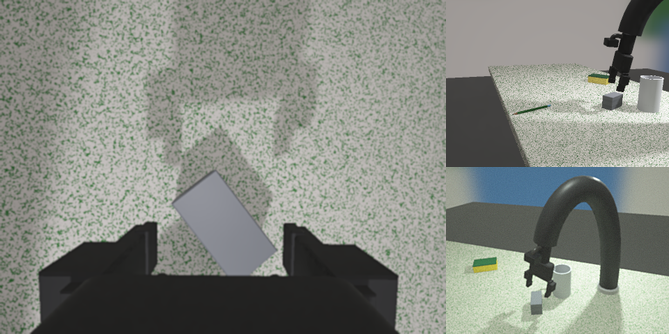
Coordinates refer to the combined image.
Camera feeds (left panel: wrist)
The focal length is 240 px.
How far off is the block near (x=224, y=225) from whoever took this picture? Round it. From the lens, the block near (x=224, y=225) is about 17 centimetres away.
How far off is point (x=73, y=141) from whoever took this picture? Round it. From the lens, point (x=73, y=141) is about 20 centimetres away.
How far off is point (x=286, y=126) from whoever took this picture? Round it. From the lens, point (x=286, y=126) is about 23 centimetres away.
